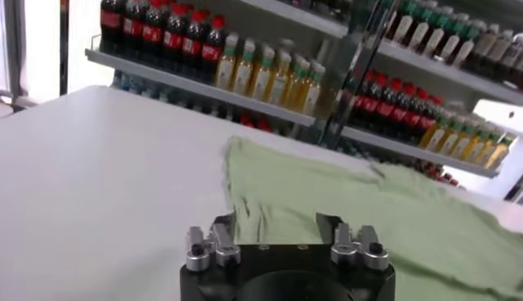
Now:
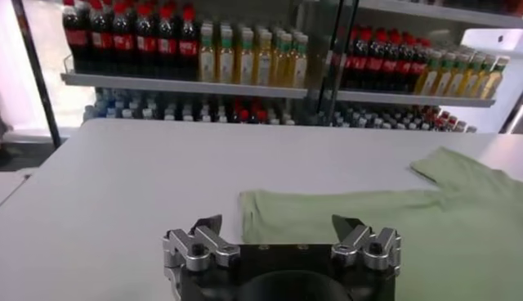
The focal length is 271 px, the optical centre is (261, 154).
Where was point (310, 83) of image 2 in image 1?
[320, 113]
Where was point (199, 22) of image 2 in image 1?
[227, 33]
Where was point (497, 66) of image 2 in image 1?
[504, 139]
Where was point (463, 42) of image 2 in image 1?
[475, 111]
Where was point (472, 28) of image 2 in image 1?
[486, 98]
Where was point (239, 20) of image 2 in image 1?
[264, 41]
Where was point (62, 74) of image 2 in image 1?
[87, 50]
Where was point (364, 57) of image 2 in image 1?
[375, 100]
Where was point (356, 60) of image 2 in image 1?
[368, 101]
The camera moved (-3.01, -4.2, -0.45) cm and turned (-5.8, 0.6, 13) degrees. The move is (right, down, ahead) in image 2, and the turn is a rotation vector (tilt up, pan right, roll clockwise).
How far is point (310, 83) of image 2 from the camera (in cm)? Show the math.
In image 1: (320, 113)
Lens distortion: small
Corrected for the turn = (320, 113) rotated by (5.8, -0.6, -13) degrees = (304, 72)
Parallax in y = 72 - 83 = -11 px
Pixels from centre = 72 - 154 = -82 px
Depth = (focal length × move down - pixels from centre × move ahead) / parallax = (271 × (-4.2) - (-82) × (-0.45)) / (-11) = (-1138.2 - 36.9) / (-11) = -1175.1 / (-11) = 106.8 cm
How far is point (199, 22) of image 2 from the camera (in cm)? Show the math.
In image 1: (227, 33)
Lens distortion: small
Corrected for the turn = (227, 33) rotated by (5.8, -0.6, -13) degrees = (191, 10)
Parallax in y = 10 - 22 = -12 px
Pixels from centre = 10 - 154 = -144 px
Depth = (focal length × move down - pixels from centre × move ahead) / parallax = (271 × (-4.2) - (-144) × (-0.45)) / (-12) = (-1138.2 - 64.8) / (-12) = -1203 / (-12) = 100.2 cm
